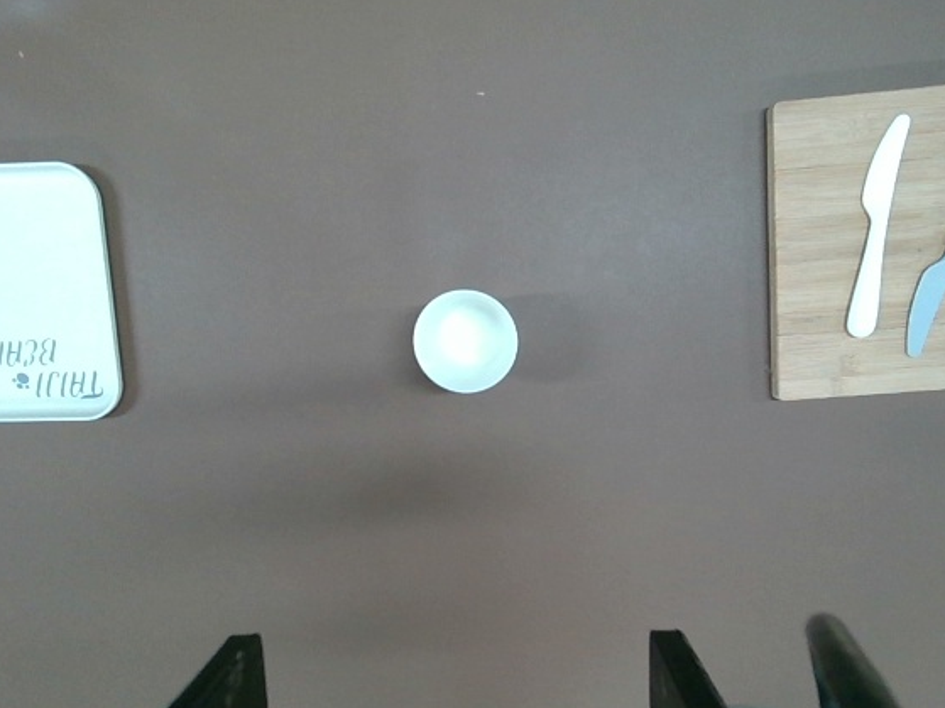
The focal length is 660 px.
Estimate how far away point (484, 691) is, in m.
0.617
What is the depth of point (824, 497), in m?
0.573
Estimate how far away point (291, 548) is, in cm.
60.1
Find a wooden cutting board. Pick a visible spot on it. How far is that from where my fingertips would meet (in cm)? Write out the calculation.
Where the fingertips would meet: at (456, 641), depth ≈ 16.4 cm
Wooden cutting board: at (824, 139), depth ≈ 51.1 cm
Ahead = object depth - fingertip depth = 51.1 - 16.4 = 34.7 cm
Right of the fingertips ≈ 26.7 cm
Down from the fingertips ≈ -26.8 cm
Straight-line distance = sqrt(ahead^2 + right^2 + down^2) = sqrt(34.7^2 + 26.7^2 + (-26.8)^2) = 51.3 cm
